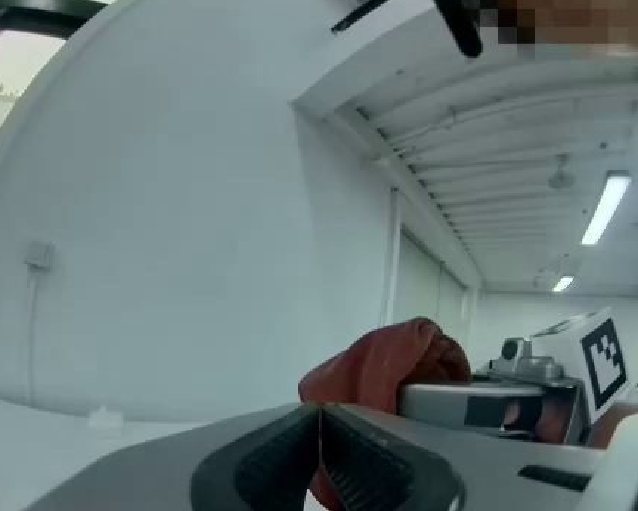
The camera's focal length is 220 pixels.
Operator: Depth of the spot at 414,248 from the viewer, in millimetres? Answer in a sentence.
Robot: The spot at 414,248 has a depth from the camera of 2558 mm.
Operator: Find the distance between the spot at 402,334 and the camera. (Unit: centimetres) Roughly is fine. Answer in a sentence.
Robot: The estimated depth of the spot at 402,334 from the camera is 14 cm.
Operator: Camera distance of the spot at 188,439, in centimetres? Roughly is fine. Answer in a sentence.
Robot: The range from the camera to the spot at 188,439 is 5 cm.
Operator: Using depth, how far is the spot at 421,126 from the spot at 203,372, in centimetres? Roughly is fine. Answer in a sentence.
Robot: The direct distance between the spot at 421,126 and the spot at 203,372 works out to 193 cm.
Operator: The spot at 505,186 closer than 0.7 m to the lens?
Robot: No
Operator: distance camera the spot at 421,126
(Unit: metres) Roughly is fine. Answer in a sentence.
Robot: The z-distance from the camera to the spot at 421,126 is 1.44 m.
